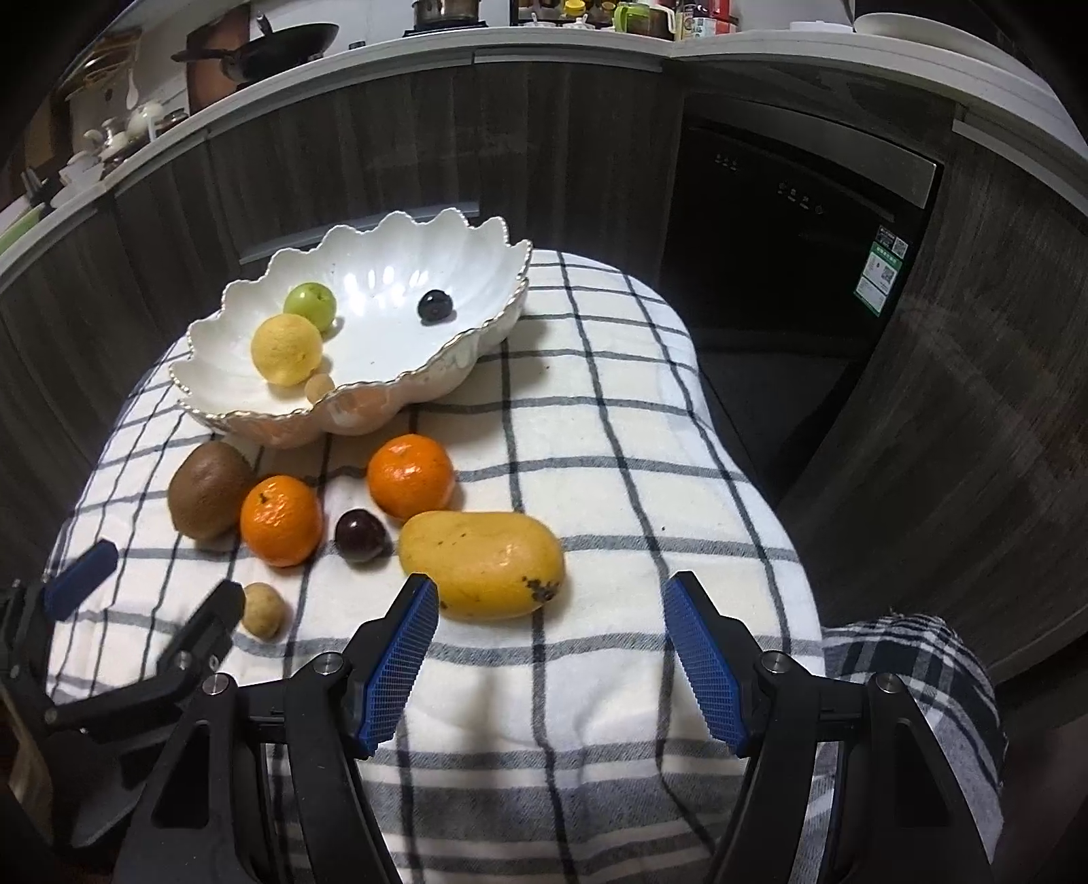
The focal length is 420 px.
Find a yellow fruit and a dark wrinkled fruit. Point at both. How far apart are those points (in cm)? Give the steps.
Yellow fruit: pixel (493, 566), depth ≈ 16.0 cm
Dark wrinkled fruit: pixel (360, 535), depth ≈ 18.4 cm
Difference in the image plane ≈ 6.8 cm
Depth difference = 18.4 − 16.0 = 2.4 cm
Total distance = √(difference in the image plane² + depth difference²) = √(6.8² + 2.4²) = 7.2 cm
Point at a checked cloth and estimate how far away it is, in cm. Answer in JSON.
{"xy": [549, 750], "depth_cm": 14.1}
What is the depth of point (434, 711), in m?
0.15
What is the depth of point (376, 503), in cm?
19.8
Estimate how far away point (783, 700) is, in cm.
6.1
